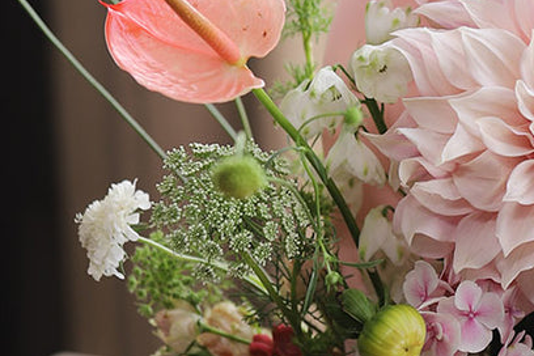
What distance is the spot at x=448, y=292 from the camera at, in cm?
approximately 101.7 centimetres
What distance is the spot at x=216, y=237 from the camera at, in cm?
approximately 100.8 centimetres
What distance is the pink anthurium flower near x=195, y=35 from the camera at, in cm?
approximately 102.8 centimetres
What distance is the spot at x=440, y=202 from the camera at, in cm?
approximately 100.1 centimetres
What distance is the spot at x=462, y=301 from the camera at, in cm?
approximately 100.2 centimetres
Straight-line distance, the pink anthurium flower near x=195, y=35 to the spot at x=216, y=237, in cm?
approximately 7.9 centimetres
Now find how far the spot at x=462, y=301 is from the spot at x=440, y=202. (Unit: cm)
approximately 3.9 centimetres
